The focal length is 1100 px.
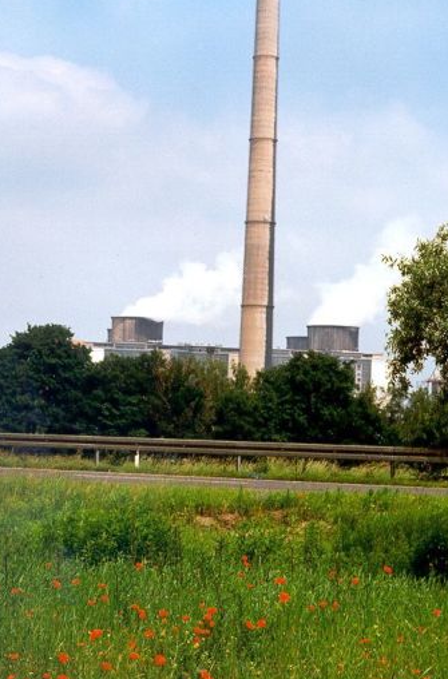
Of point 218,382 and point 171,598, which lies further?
point 218,382

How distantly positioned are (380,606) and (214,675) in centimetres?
206

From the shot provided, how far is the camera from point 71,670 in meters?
5.78

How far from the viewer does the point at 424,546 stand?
32.3 feet

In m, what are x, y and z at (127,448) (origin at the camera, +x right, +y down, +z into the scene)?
(-2.10, 2.38, 24.19)

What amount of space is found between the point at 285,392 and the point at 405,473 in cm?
1241

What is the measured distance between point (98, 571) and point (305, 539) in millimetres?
2522

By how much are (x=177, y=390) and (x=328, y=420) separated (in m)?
7.73

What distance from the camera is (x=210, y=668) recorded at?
591 centimetres

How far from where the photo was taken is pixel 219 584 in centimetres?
791

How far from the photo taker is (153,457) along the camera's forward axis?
84.4 feet

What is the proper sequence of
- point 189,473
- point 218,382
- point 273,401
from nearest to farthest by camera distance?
1. point 189,473
2. point 273,401
3. point 218,382

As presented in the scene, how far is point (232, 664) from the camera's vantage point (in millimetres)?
5916

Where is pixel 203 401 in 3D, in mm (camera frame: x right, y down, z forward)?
(-721, 2249, 39899)

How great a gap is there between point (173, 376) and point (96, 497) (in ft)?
89.5

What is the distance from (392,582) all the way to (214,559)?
5.13ft

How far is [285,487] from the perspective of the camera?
18894 millimetres

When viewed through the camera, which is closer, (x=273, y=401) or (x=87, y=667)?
(x=87, y=667)

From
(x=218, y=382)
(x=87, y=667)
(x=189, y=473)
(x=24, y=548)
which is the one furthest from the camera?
(x=218, y=382)

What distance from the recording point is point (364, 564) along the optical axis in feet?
31.9

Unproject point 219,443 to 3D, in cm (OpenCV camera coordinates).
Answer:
(-9, 229, 2436)

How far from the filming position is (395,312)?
11720mm

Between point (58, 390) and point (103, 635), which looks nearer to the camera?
point (103, 635)
